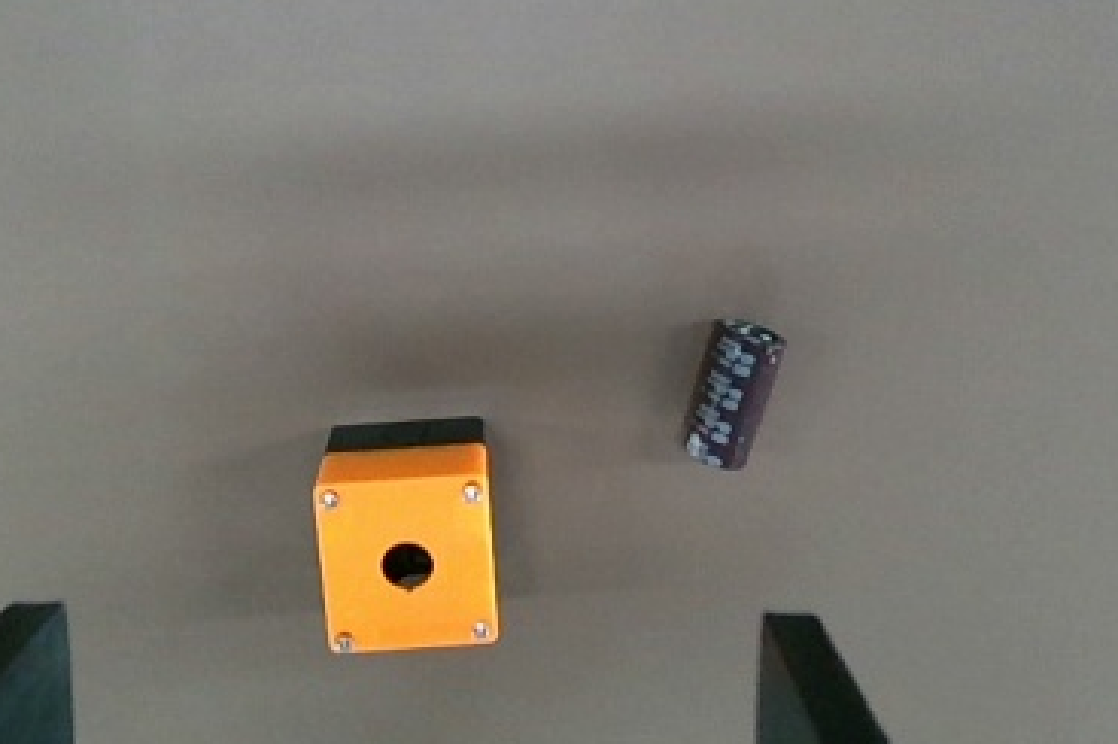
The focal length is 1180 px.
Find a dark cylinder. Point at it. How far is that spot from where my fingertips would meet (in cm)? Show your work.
Where the fingertips would meet: at (425, 642), depth ≈ 16.4 cm
Dark cylinder: at (730, 390), depth ≈ 51.9 cm
Ahead = object depth - fingertip depth = 51.9 - 16.4 = 35.5 cm
Right of the fingertips ≈ 11.1 cm
Down from the fingertips ≈ 1.8 cm
Straight-line distance = sqrt(ahead^2 + right^2 + down^2) = sqrt(35.5^2 + 11.1^2 + 1.8^2) = 37.2 cm
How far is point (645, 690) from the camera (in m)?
0.582
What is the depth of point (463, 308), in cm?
53.3
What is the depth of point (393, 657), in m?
0.572
